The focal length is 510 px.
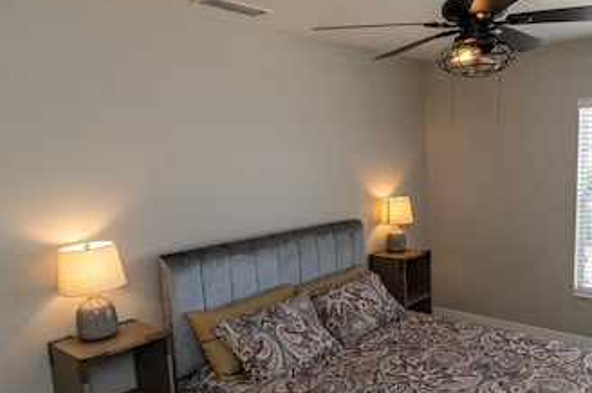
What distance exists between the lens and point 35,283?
2856 mm

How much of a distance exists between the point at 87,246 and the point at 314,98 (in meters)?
1.92

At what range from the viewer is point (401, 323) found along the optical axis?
3.55 m

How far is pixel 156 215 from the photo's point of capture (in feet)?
10.7

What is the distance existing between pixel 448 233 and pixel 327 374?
251 cm

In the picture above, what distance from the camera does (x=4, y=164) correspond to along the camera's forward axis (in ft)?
9.10

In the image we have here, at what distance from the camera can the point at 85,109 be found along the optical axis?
299 cm

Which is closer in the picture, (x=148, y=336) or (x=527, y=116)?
(x=148, y=336)

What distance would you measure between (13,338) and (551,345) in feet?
9.55

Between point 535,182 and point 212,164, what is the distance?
2.68m

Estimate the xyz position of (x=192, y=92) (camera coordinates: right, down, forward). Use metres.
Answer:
(-0.59, -0.62, 3.35)

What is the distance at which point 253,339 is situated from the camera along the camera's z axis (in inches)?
118

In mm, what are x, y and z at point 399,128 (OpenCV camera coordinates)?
(979, -624, 4671)

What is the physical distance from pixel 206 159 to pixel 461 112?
8.16ft

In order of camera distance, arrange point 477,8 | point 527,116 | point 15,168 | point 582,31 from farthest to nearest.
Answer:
point 527,116 > point 582,31 > point 15,168 > point 477,8

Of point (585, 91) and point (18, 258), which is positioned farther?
point (585, 91)

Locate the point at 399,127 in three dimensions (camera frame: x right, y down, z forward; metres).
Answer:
(0.98, -0.64, 4.67)

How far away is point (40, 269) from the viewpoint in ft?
9.40

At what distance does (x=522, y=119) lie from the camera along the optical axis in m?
4.21

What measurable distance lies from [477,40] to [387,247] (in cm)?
267

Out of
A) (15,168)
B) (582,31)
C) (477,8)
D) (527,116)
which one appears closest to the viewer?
(477,8)

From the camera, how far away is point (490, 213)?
4530mm

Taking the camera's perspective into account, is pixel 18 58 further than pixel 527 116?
No
